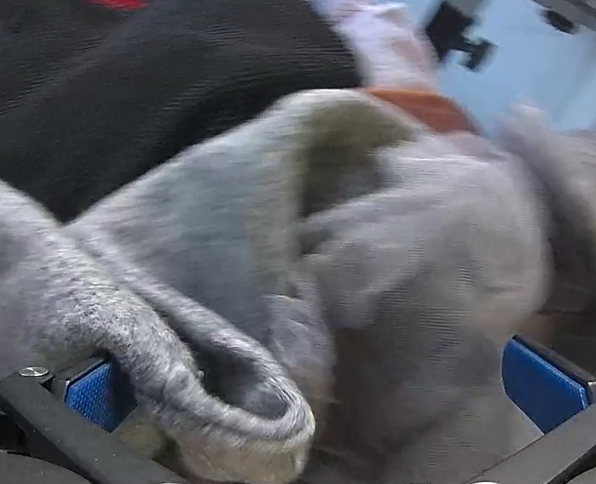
Prompt: More than 4cm between the camera and the spot at pixel <579, 454>?
A. Yes B. No
Response: A

Prompt: Now find how far the spot at pixel <554, 364> is from the spot at pixel <182, 112>.
A. 17.8cm B. 1.8cm C. 8.3cm D. 3.9cm
Response: A

Prompt: Distance of the spot at pixel <182, 112> from the lens?
A. 3.1cm B. 11.5cm C. 5.9cm D. 22.3cm
Response: D

Prompt: Depth to the spot at pixel <236, 28>, please.
A. 40.5cm B. 25.2cm
Response: B

Prompt: Which has the larger depth value, the spot at pixel <554, 364> or the spot at pixel <5, 181>?
A. the spot at pixel <5, 181> B. the spot at pixel <554, 364>
Response: A

